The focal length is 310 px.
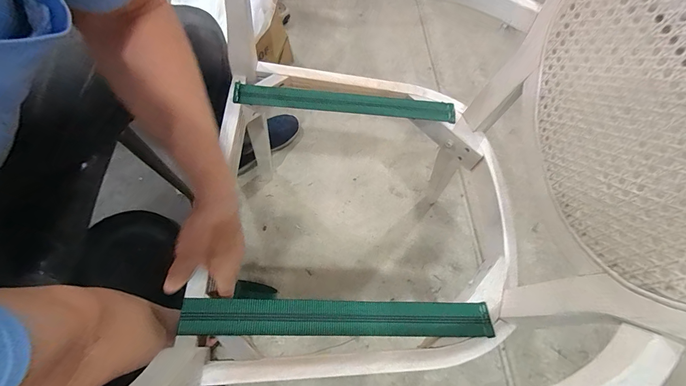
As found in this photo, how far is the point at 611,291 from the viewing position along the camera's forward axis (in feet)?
0.996

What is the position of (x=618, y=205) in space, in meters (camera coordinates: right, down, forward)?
(0.281, 0.012, 0.319)

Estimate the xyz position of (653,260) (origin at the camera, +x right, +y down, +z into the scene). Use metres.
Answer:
(0.273, 0.060, 0.277)

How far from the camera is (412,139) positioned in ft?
3.514

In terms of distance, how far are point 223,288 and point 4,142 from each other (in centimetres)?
25.7

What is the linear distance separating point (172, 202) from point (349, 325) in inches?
29.46

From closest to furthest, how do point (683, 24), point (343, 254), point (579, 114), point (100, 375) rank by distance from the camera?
point (683, 24) → point (100, 375) → point (579, 114) → point (343, 254)

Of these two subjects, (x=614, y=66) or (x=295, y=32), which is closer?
(x=614, y=66)

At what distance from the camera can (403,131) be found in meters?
1.086

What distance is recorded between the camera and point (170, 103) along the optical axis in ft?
1.085

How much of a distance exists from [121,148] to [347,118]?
70.3 cm

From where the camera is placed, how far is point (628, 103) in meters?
0.326

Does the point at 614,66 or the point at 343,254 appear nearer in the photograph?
the point at 614,66

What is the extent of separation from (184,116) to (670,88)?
48.0 cm

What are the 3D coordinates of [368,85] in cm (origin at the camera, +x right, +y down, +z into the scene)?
(4.8, -20.3, 59.4)

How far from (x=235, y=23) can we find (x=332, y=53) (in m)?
0.834

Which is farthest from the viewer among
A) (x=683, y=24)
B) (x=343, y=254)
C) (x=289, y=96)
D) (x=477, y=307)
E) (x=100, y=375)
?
(x=343, y=254)

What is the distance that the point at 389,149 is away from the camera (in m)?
1.049

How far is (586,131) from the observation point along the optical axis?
367 mm

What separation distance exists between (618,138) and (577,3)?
6.91 inches

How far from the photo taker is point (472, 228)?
955mm

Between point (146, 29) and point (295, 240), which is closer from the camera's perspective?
point (146, 29)

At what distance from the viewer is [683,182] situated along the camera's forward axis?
27.1 cm
